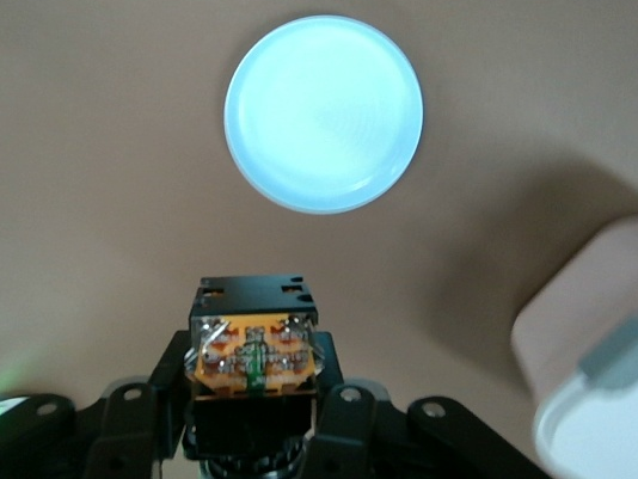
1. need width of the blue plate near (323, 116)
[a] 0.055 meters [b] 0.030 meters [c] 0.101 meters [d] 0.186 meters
d
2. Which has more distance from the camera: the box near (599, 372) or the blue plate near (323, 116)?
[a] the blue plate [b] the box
a
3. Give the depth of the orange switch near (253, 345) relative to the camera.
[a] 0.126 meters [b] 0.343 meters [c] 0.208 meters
a
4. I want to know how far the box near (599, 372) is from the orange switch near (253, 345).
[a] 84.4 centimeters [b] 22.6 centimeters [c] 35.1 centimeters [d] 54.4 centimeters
c
